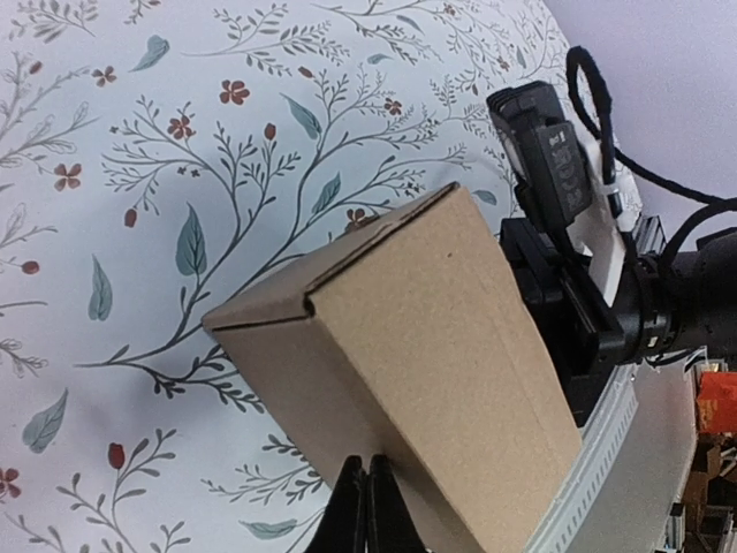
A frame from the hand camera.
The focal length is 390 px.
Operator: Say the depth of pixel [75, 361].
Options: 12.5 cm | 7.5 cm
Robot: 12.5 cm
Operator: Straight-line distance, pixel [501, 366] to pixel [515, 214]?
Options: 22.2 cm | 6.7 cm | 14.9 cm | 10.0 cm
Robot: 22.2 cm
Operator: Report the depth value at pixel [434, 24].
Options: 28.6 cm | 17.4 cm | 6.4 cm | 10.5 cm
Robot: 28.6 cm
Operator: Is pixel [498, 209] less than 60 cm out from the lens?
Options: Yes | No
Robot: Yes
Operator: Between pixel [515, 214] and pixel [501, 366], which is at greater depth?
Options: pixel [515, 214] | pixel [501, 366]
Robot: pixel [515, 214]
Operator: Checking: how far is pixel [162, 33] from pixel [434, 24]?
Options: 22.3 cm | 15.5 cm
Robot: 22.3 cm
